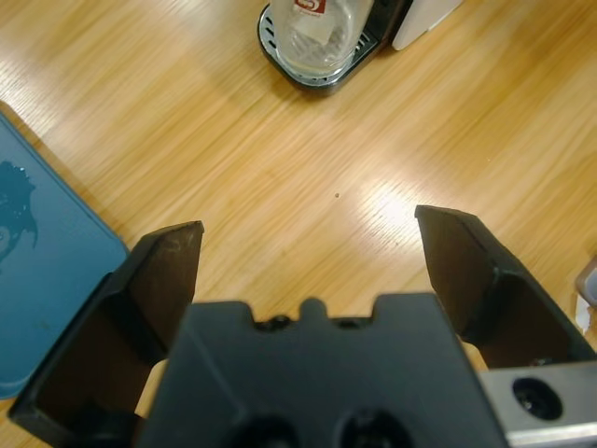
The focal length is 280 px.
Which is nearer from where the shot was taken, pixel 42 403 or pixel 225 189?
pixel 42 403

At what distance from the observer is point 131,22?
233mm

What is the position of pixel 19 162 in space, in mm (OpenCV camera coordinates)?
(-236, -65, 222)

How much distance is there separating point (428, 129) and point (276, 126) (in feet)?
0.447

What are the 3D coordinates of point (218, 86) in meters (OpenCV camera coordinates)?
(-0.074, -0.134, 0.238)

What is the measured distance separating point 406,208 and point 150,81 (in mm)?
245

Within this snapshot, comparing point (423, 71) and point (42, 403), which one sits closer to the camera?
point (42, 403)

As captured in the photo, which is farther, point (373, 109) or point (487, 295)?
point (373, 109)

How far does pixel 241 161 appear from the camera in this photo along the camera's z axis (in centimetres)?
23.7

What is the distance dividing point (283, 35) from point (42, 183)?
0.223 m

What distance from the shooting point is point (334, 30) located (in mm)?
168

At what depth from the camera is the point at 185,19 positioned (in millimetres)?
237

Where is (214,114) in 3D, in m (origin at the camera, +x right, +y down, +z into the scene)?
(-0.077, -0.109, 0.237)

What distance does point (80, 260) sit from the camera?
0.224 meters

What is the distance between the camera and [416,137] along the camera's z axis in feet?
0.815

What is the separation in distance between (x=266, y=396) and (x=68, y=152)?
283 mm

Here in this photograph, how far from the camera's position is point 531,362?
6.8 cm

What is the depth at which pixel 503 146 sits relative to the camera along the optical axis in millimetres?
254

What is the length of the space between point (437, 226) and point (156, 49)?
272mm

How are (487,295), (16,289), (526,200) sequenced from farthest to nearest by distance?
(526,200), (16,289), (487,295)

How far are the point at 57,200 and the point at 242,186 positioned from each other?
0.151 m

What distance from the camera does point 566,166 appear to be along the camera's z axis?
0.845 ft

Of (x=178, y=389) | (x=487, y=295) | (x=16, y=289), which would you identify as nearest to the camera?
(x=178, y=389)
